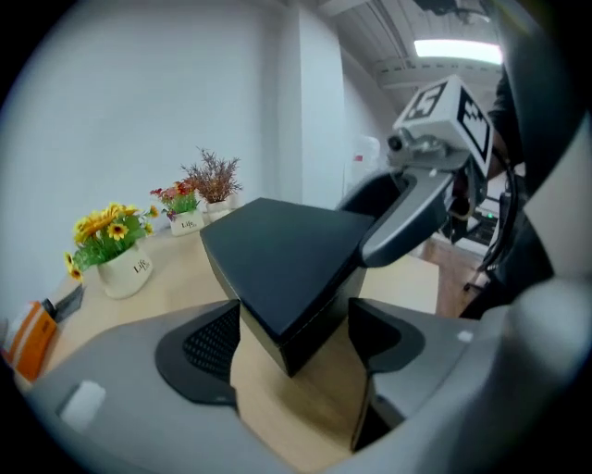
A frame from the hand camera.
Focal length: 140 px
what is distance of the carrot-print sheet at 267,281 to the camera
(in cm)
Not visible? Then just say missing.
Answer:
missing
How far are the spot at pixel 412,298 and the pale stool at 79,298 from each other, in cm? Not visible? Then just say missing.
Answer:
missing
Quick one: depth of the spot at pixel 284,269, in cm?
Answer:
9.7cm
Find any box. Give the pixel, then the depth in cm. Not visible? Then just say missing.
Answer:
278,264, 9.7cm
Which object has the greater depth, the spot at pixel 305,158 or the spot at pixel 392,270?
Answer:
the spot at pixel 305,158
